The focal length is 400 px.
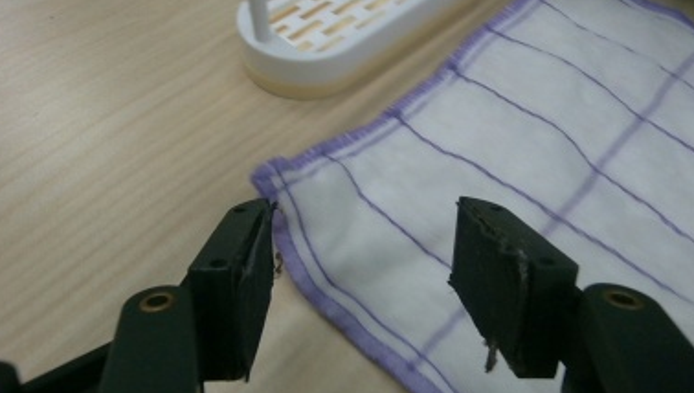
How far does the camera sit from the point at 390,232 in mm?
163

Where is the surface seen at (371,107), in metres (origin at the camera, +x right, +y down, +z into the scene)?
(0.012, -0.044, 0.197)

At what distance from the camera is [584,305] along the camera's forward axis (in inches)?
2.61

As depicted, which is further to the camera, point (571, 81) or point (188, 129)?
point (571, 81)

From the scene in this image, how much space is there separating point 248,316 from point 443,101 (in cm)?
15.8

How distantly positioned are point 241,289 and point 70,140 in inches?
6.26

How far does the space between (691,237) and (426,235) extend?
0.360 ft

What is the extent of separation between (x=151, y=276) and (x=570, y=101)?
21.0 centimetres

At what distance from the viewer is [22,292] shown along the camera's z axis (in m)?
0.143

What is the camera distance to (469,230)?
0.309 feet

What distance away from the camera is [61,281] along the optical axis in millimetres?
146

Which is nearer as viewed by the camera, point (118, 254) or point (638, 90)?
point (118, 254)

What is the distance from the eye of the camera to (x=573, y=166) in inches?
7.25

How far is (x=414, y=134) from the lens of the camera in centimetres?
18.9

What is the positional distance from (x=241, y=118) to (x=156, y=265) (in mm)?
78

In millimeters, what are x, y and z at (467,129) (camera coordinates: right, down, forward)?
(57, -32, 192)

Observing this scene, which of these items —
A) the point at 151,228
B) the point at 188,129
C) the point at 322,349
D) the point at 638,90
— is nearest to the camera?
the point at 322,349

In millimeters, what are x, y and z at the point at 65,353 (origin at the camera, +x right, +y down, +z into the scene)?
(-98, 54, 133)

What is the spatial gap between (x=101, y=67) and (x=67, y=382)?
0.195 metres

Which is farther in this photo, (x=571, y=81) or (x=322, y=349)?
(x=571, y=81)

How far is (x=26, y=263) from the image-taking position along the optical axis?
149 millimetres

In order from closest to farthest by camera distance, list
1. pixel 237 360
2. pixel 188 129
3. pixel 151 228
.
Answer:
pixel 237 360, pixel 151 228, pixel 188 129

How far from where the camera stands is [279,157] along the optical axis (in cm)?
18.0
